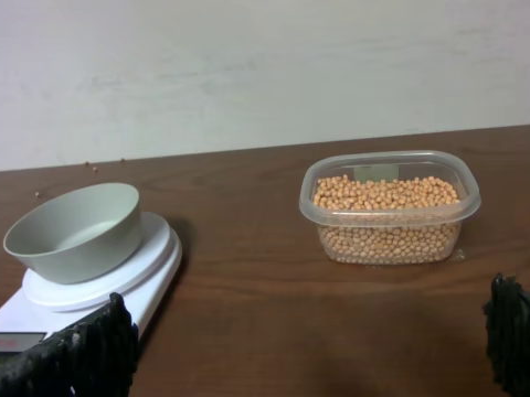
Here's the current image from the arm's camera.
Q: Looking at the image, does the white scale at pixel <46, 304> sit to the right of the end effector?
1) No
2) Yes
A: 1
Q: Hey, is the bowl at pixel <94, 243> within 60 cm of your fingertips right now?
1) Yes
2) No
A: 1
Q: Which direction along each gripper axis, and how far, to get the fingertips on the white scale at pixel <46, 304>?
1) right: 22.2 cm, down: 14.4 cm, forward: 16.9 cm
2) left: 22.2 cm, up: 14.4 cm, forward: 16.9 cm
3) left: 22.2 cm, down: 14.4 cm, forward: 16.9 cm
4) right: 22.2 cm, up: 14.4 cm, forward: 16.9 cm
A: 3
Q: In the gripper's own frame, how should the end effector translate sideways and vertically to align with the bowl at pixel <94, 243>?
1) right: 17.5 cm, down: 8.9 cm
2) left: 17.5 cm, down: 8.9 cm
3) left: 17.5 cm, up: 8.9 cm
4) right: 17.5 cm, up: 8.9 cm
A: 2
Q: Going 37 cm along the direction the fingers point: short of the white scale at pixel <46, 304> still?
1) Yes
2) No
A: 2
